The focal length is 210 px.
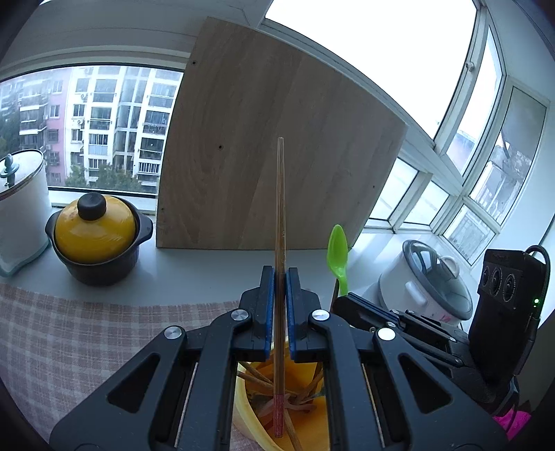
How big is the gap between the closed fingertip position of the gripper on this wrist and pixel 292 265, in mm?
360

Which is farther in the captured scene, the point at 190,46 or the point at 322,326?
the point at 190,46

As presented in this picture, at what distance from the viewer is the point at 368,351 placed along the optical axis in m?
0.063

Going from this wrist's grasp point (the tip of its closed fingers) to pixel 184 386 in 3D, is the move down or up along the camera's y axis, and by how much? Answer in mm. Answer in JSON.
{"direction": "down", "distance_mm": 26}

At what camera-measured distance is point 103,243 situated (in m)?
0.221

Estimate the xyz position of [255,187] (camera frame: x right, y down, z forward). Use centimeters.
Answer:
(-4.1, -6.0, 39.3)

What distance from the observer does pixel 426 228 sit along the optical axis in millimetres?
1263

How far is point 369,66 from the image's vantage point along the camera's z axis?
439 mm

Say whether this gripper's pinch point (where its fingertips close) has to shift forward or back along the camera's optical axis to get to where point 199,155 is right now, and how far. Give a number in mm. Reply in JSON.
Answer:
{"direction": "forward", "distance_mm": 185}

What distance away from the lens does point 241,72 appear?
0.269 meters

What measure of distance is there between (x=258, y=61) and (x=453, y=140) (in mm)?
1058

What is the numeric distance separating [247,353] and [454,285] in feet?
1.814

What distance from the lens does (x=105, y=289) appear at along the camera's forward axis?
24.3 cm

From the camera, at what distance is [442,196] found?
1.149 m

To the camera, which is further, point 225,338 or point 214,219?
point 214,219

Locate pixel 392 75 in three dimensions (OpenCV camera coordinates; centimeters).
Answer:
(35.4, -44.4, 47.8)

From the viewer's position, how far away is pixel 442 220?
1263 millimetres

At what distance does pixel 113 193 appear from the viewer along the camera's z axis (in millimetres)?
384

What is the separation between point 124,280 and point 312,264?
0.412 metres

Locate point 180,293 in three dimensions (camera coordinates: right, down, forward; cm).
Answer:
(-16.0, 12.2, 31.1)

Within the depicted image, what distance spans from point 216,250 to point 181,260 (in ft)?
0.263

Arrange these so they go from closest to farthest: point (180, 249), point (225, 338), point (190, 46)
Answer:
point (225, 338), point (190, 46), point (180, 249)

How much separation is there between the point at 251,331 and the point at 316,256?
0.483m

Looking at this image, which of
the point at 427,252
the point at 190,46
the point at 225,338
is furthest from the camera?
the point at 427,252

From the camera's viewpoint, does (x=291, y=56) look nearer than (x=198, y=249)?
Yes

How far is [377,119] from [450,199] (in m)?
1.281

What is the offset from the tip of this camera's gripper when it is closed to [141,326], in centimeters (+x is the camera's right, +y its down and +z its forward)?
(-19.7, 11.9, 10.2)
